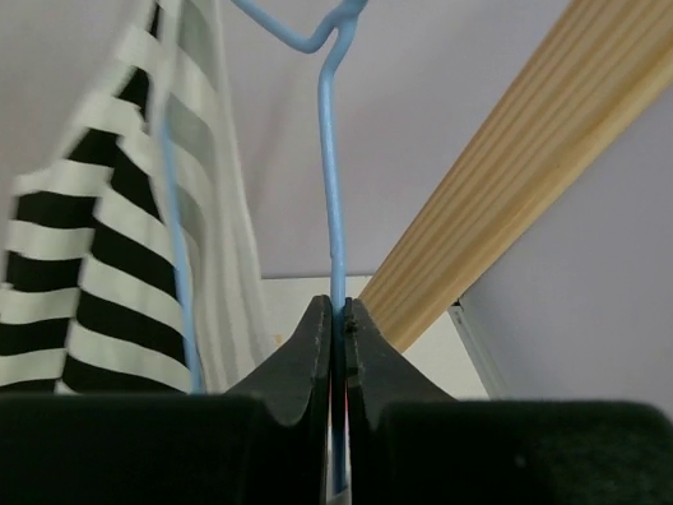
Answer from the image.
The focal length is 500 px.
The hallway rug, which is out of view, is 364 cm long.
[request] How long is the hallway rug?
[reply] The hallway rug is 364 cm long.
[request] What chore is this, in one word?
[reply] Laundry
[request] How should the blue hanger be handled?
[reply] Grip its thin stem firmly but gently so it doesn't bend or slip.
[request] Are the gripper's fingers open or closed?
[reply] Closed on the blue hanger
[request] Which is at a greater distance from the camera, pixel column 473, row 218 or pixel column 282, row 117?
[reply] pixel column 282, row 117
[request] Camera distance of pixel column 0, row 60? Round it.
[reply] 37 centimeters
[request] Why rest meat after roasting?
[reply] So it keeps its juices
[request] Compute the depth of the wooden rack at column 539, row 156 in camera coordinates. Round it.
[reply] 19 centimeters
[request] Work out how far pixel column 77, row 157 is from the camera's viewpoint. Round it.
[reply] 22 centimeters
